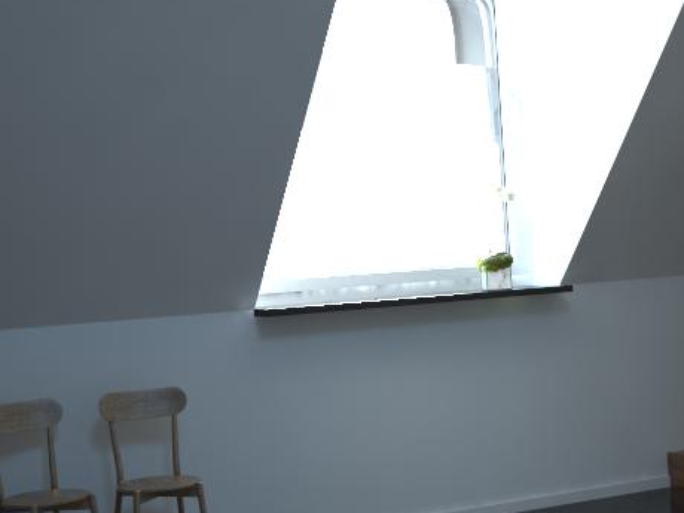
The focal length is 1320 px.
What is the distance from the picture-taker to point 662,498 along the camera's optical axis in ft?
18.8

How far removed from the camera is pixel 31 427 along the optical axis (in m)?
4.65

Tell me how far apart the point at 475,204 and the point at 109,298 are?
17741 millimetres

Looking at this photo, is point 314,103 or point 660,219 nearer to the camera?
point 660,219

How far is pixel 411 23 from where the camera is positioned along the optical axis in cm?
1148

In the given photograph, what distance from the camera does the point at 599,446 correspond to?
584 cm

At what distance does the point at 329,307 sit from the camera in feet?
16.9

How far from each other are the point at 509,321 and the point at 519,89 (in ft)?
3.43

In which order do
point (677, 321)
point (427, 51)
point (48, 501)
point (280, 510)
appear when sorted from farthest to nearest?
point (427, 51) → point (677, 321) → point (280, 510) → point (48, 501)

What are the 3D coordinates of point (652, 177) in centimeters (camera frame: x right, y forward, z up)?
(130, 553, 33)

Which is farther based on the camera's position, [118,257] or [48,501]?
[118,257]

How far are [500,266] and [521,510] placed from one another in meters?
1.05

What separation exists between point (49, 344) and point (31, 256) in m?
0.40

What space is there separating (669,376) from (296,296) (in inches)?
71.7

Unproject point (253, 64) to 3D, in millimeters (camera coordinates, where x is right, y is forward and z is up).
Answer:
(-294, 4378, 637)

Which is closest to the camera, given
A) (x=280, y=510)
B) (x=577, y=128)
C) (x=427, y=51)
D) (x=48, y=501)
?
(x=48, y=501)

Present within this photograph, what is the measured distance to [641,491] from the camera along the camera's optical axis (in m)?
5.92

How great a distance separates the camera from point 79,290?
15.5 feet

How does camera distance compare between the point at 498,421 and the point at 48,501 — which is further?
the point at 498,421

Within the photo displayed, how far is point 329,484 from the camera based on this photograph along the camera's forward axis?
526 cm

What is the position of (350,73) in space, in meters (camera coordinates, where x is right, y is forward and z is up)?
(0.14, 21.93, 3.04)

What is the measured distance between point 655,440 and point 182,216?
256 cm

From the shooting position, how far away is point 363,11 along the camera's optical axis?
1135 centimetres
